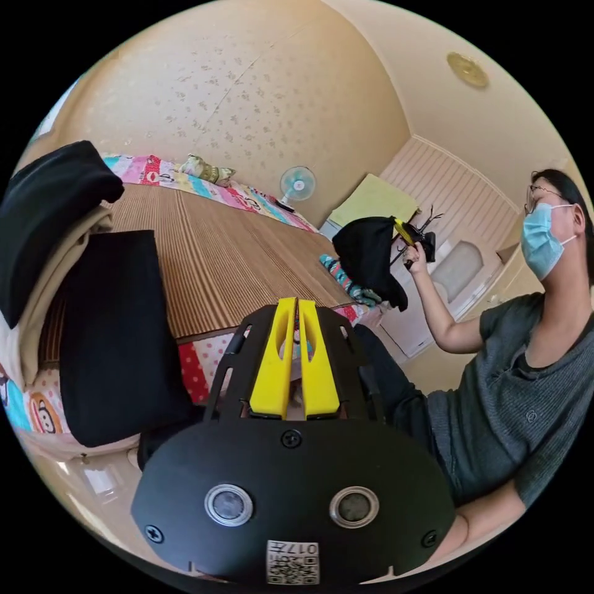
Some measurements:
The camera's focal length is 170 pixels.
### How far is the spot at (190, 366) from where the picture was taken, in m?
0.236 m

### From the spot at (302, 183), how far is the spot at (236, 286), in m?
1.582 m

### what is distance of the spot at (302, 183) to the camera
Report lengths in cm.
150.1 cm

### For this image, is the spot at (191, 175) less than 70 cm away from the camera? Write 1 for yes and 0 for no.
0

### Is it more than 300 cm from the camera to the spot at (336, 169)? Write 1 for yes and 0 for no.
0

